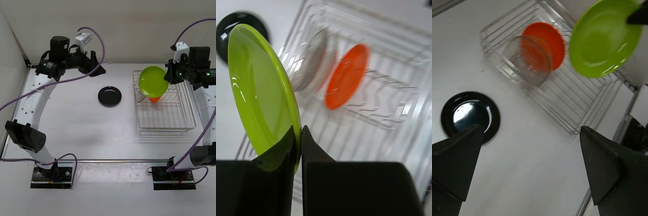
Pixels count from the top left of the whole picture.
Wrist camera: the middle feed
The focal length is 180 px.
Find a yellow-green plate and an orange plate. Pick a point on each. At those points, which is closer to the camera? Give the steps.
Yellow-green plate: at (259, 95), depth ≈ 21.2 cm
Orange plate: at (346, 76), depth ≈ 37.7 cm
Compare the depths: 21.2 < 37.7
Closer: yellow-green plate
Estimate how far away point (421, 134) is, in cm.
44.6
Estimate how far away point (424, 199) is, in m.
0.472
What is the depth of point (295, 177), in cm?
4.4
